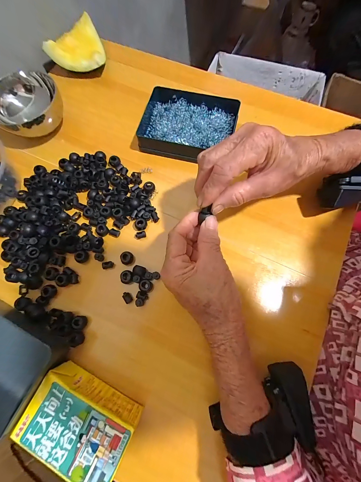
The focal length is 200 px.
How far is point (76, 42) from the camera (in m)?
0.36
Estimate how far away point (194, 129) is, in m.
0.32
